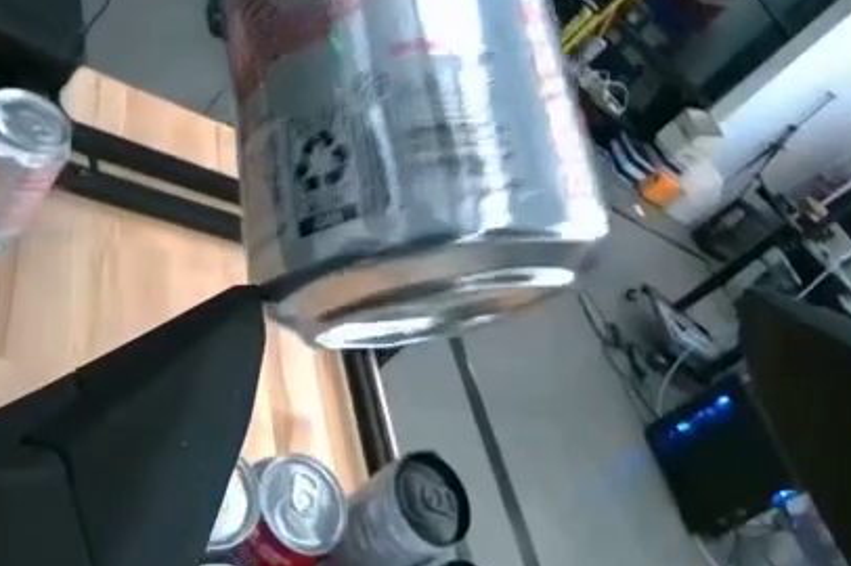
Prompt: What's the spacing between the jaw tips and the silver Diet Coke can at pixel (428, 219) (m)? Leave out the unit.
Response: 0.022

